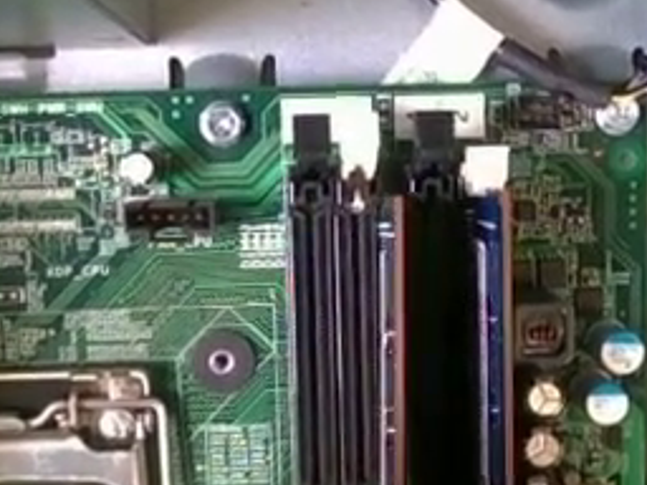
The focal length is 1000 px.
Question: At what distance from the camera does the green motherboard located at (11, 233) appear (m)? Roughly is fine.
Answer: 0.18m

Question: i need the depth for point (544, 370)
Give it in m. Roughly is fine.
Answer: 0.18m

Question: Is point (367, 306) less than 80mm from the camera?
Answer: no

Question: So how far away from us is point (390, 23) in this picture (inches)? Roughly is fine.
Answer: 7in

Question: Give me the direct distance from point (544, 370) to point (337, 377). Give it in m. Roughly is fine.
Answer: 0.04m

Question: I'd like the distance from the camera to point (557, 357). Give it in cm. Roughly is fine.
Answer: 18cm

